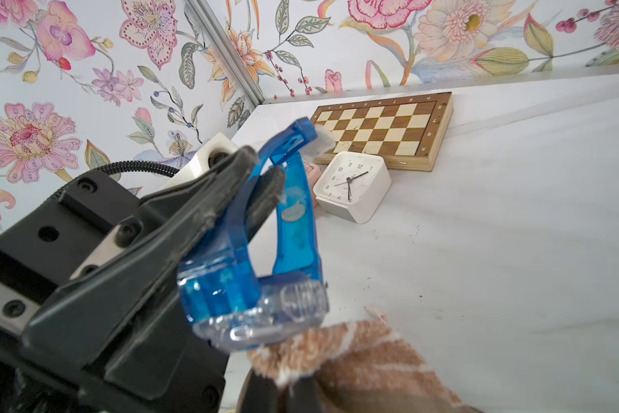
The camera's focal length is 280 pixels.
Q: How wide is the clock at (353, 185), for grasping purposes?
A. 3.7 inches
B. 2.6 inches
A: A
